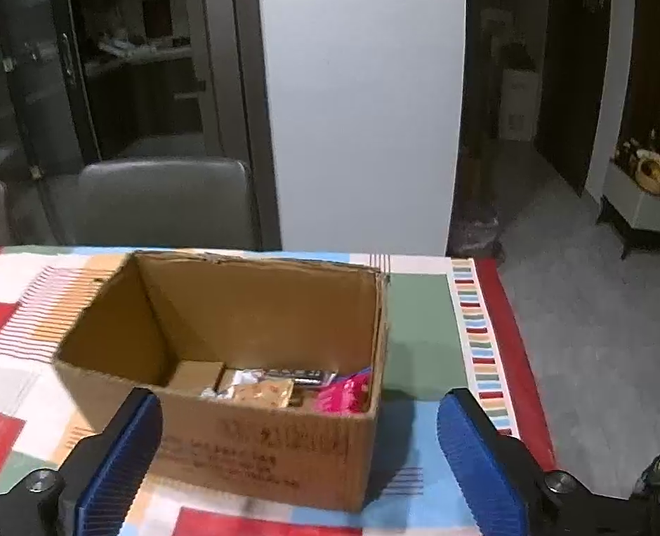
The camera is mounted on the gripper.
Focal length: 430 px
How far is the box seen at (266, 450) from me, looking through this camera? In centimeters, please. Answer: About 26.6 centimeters.
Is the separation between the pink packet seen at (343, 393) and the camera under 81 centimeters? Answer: Yes.
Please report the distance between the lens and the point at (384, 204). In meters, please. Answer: About 1.440 meters.
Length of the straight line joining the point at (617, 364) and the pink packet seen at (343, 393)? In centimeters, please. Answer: About 144.9 centimeters.
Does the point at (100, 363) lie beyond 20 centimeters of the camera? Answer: Yes.
